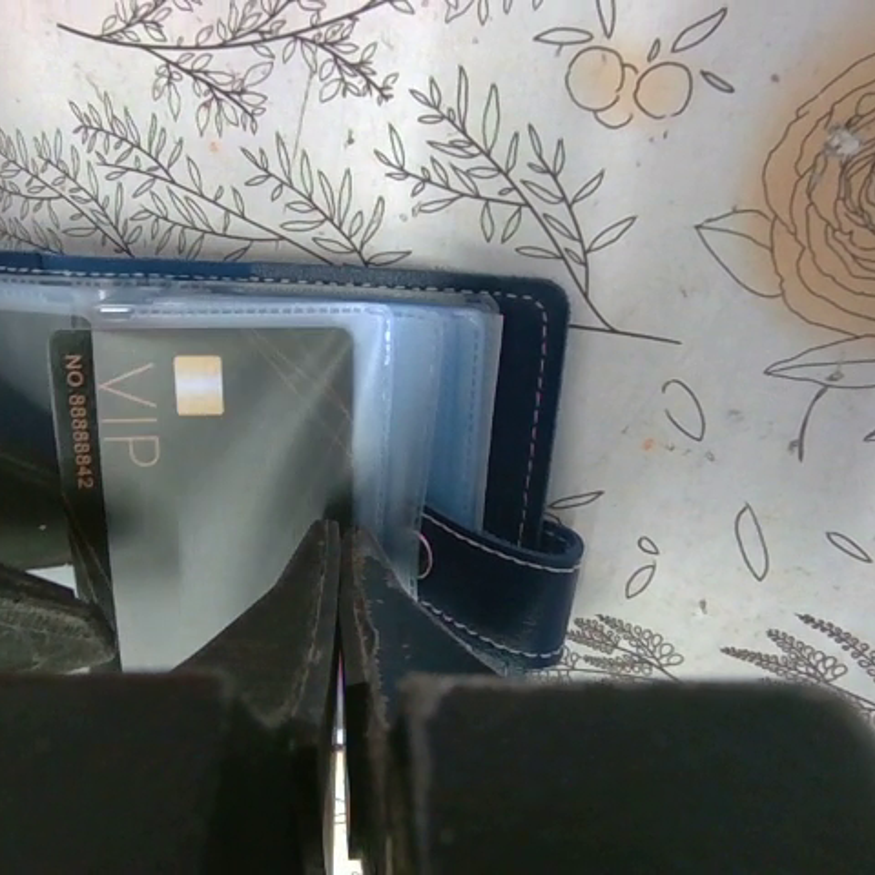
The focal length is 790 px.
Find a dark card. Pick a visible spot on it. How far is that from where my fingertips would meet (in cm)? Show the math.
Where the fingertips would meet: pixel (342, 543), depth ≈ 14.9 cm
Dark card: pixel (201, 411), depth ≈ 14.1 cm
Forward = object depth - fingertip depth = 14.1 - 14.9 = -0.8 cm
Right of the fingertips ≈ -2.5 cm
Down from the fingertips ≈ -2.5 cm
Distance = √(forward² + right² + down²) = √((-0.8)² + (-2.5)² + (-2.5)²) = 3.6 cm
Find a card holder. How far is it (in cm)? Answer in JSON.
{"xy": [502, 566], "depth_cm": 13.8}
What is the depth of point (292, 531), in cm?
14.8
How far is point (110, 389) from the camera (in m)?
0.140
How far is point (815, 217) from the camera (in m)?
0.115
